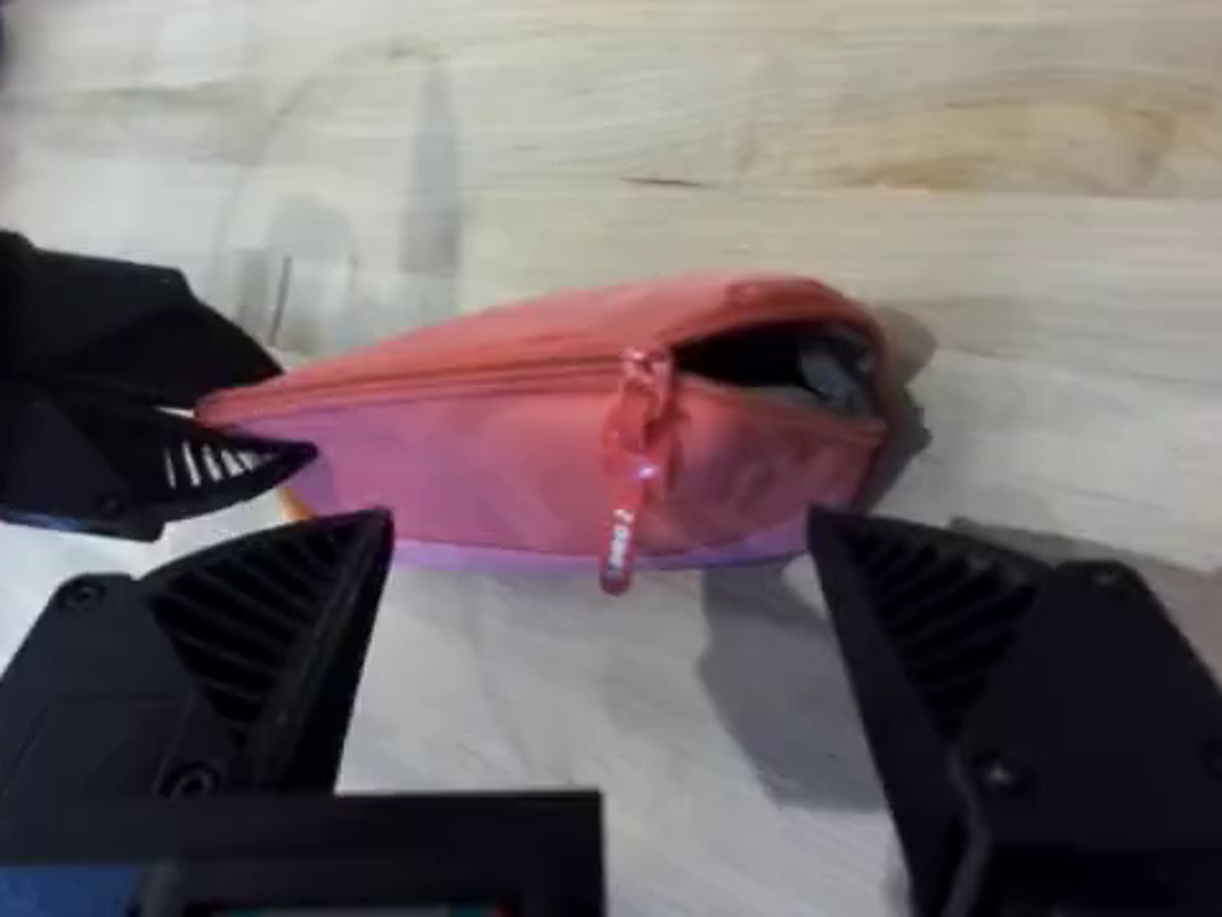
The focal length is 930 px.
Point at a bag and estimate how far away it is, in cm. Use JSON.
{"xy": [625, 421], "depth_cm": 21.7}
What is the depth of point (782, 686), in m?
0.279
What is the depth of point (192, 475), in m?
0.332
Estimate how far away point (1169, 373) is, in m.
0.230
